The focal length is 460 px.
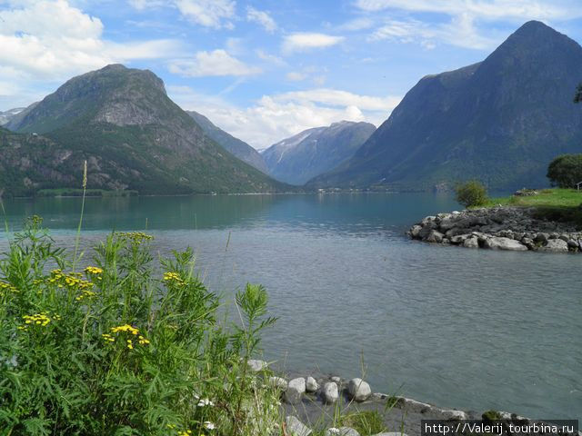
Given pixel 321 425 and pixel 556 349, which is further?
pixel 556 349

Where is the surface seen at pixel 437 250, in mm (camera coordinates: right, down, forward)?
(15352, 3375, 47906)

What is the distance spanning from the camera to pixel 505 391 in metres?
14.8

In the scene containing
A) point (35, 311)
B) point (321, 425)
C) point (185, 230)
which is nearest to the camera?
point (35, 311)

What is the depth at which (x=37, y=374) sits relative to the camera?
17.7 ft

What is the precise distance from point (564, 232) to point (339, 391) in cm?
4464

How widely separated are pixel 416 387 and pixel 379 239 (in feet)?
143

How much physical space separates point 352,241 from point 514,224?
19108 mm

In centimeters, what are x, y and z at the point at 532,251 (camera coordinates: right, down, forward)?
(2386, 328, 4528)

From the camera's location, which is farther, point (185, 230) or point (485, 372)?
point (185, 230)

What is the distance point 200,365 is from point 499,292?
25.1 meters

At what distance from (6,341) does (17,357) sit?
45 cm

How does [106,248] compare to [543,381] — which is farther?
[543,381]

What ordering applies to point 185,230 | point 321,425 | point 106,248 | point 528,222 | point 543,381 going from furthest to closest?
point 185,230 > point 528,222 > point 543,381 > point 321,425 > point 106,248

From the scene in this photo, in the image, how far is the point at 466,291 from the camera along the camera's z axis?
29234 mm

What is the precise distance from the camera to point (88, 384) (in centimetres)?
640

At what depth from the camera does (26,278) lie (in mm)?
6523

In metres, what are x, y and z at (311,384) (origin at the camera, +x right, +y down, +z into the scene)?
(0.66, 5.36, 14.73)

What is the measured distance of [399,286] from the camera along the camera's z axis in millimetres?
30797

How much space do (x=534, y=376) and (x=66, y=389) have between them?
15.6 metres

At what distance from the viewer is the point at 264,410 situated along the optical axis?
7875mm

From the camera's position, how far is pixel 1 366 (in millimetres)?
5207

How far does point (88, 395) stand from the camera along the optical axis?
5992mm
